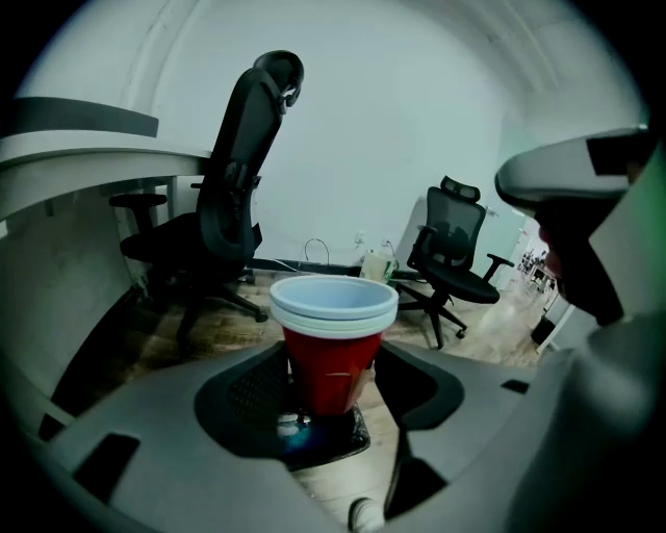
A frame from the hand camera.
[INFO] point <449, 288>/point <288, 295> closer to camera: Point <288, 295>
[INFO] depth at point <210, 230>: 0.41 m
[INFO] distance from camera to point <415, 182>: 1.09 m
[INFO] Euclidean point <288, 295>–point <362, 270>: 1.12 m
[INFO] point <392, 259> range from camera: 1.05 m
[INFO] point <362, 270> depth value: 1.18 m
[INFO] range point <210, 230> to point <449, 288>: 1.02 m
